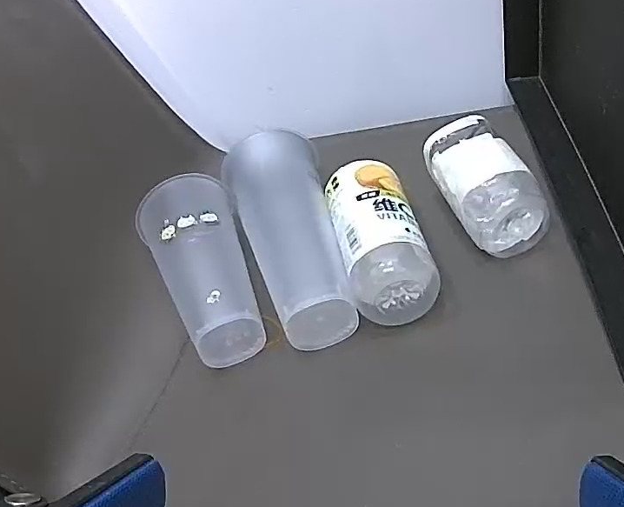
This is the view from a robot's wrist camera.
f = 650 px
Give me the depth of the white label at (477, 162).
Approx. 44.9 centimetres.

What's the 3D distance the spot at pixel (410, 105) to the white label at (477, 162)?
Approx. 20.5 centimetres.

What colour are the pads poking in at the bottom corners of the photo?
blue

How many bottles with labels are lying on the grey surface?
two bottles

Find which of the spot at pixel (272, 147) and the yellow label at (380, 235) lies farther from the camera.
The spot at pixel (272, 147).

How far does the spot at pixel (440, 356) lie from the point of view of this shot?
Approx. 41.6 centimetres.

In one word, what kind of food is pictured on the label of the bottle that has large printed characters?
fruit

